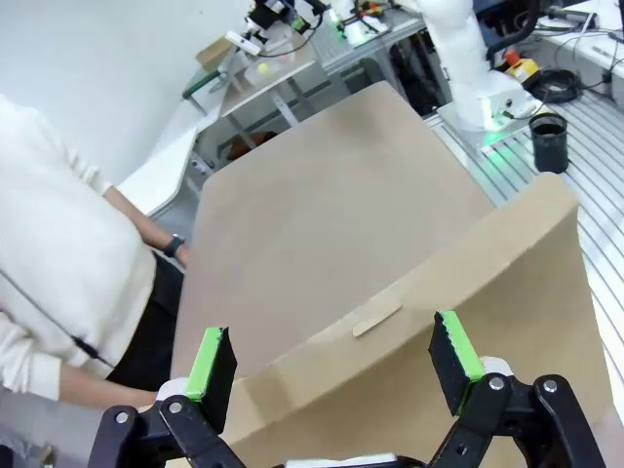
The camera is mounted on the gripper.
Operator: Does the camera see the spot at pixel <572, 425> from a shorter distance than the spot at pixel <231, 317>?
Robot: Yes.
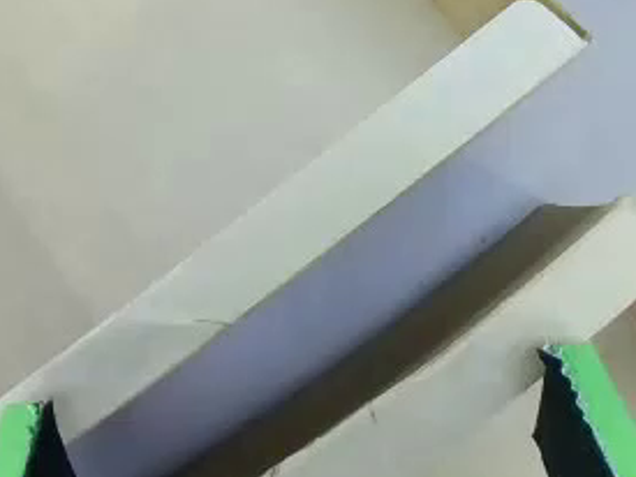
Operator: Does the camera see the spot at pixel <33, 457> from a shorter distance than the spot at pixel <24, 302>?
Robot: Yes.
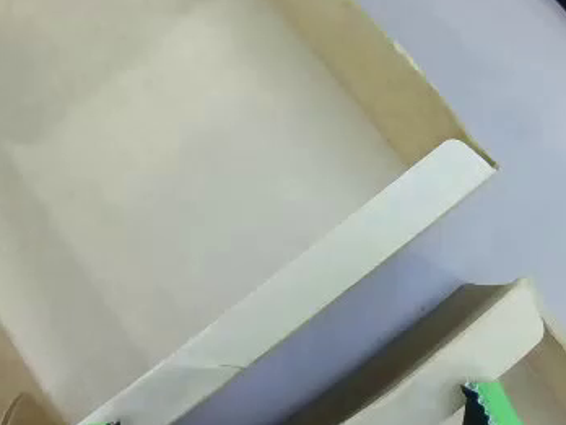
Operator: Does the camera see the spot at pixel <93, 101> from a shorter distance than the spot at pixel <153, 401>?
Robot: No.
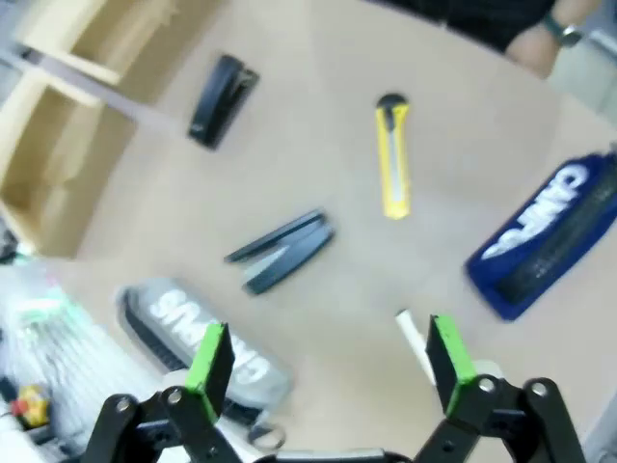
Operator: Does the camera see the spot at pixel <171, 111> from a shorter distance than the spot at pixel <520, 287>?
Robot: No.
